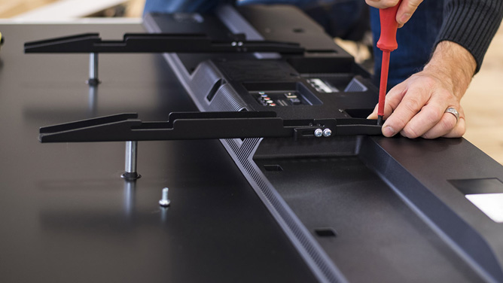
Query: Which would be longer on a tape measure, the metal bracket arm at (205, 126) or the bracket leg at (131, 161)? Use a full sentence.
Result: The larger object between the metal bracket arm at (205, 126) and the bracket leg at (131, 161) turns out to be the metal bracket arm.
Query: the metal bracket arm at (205, 126) how wide
Use a full sentence.
Result: The true width of the metal bracket arm at (205, 126) is 0.1 ft.
Query: In this image, is the bracket leg at (131, 161) narrower than 0.11 ft?
Result: yes
Query: Distance of the metal bracket arm at (205, 126) relative to the red screwdriver at (387, 49)? Use a full sentence.
Result: As the crow flies, the red screwdriver at (387, 49) to the metal bracket arm at (205, 126) is 0.8 ft.
Query: depth from camera for the red screwdriver
Use a full sentence.
Result: As far as I can tell, the red screwdriver is 4.6 ft from the camera.
